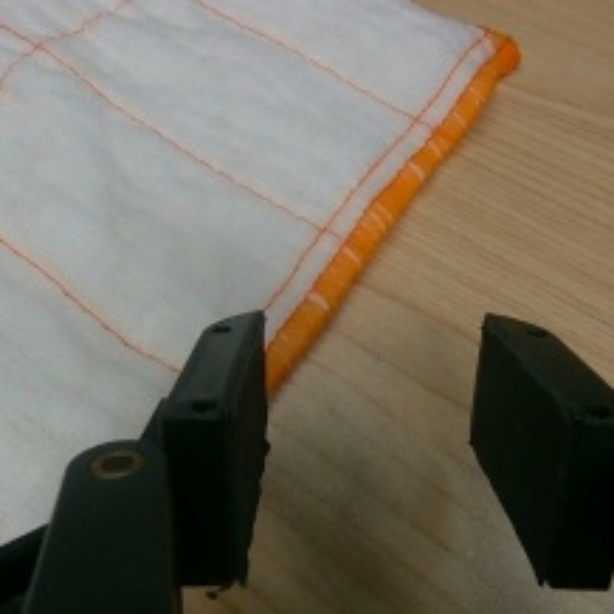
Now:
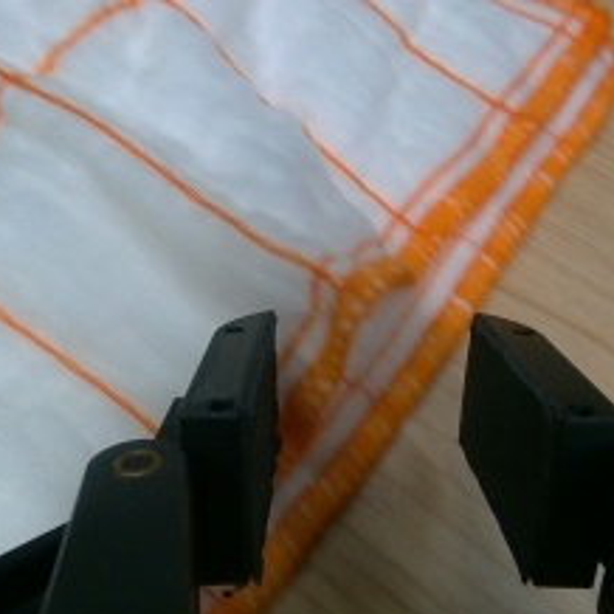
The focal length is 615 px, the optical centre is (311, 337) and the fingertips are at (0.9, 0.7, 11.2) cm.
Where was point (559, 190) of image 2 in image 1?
[431, 181]
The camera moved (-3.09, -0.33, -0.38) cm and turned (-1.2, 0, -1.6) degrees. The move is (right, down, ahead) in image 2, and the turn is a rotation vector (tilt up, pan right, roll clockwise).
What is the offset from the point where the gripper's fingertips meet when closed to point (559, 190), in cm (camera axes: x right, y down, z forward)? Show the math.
In image 1: (431, 181)
Lens distortion: small
With the camera's turn undone = (431, 181) rotated by (1.2, 0, 1.6) degrees = (436, 171)
Shift in x = 436 − 559 = -123 px
Pixels from centre = 436 − 311 = 125 px
Depth = (focal length × move right − pixels from centre × move ahead) / shift = (615 × (-3.09) − 125 × (-0.38)) / (-123) = (-1900.35 − (-47.5)) / (-123) = -1852.85 / (-123) = 15.1 cm
Right of the camera = (x − centre x) × depth / focal length = (559 − 311) × 15.1 / 615 = 6.1 cm
Down from the camera = (y − centre y) × depth / focal length = (190 − 337) × 15.1 / 615 = -3.6 cm
From the fingertips = (right, down, depth) − fingertips = (6.1, -3.6, 15.1) − (0.9, 0.7, 11.2) = (5.2, -4.3, 3.9) cm
Would the fingertips close on that exact spot? no
